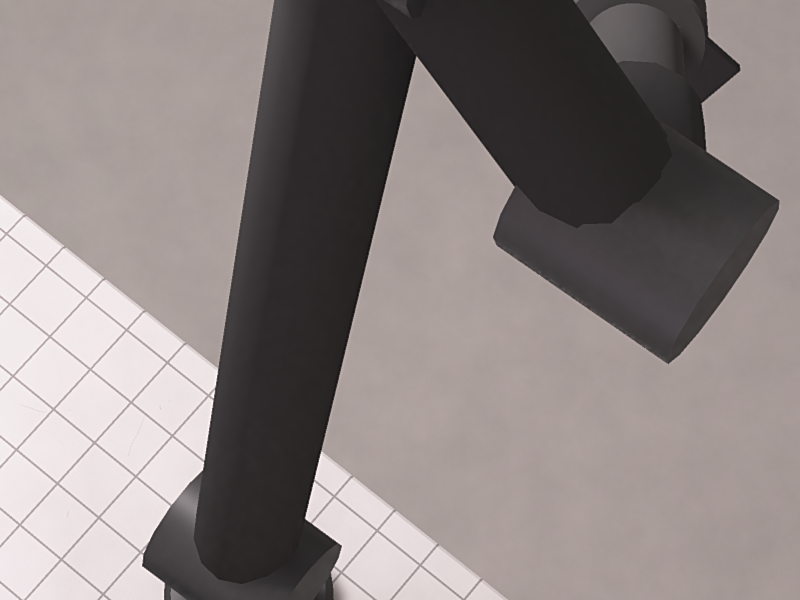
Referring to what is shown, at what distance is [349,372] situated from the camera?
2141mm

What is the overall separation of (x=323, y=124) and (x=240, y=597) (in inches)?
16.32

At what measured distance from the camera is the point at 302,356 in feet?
3.43

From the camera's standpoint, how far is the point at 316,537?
1.26m

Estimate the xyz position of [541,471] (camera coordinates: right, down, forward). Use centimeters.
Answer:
(12.0, 14.5, 211.2)

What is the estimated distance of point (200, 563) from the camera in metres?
1.25

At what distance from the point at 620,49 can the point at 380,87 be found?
0.12 meters

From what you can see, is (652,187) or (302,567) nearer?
(652,187)

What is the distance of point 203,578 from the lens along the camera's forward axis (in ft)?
4.12

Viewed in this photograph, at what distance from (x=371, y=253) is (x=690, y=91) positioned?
1.25 m

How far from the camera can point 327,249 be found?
97.2 centimetres

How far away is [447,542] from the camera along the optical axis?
2.09 m

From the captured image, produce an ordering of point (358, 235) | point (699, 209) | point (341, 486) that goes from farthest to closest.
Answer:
point (341, 486) → point (358, 235) → point (699, 209)

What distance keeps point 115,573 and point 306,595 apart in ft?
0.50

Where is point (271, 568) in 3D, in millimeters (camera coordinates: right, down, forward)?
(-64, 133, 1240)

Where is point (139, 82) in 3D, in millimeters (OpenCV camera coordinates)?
(-233, -195, 2235)

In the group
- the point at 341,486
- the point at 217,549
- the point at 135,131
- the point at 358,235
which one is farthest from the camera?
the point at 135,131

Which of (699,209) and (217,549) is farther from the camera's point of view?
(217,549)

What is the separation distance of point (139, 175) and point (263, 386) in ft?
3.79

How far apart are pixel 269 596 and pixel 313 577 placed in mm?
34

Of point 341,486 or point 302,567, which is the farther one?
point 341,486

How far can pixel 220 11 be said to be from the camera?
7.419 ft

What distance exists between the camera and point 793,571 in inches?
82.04
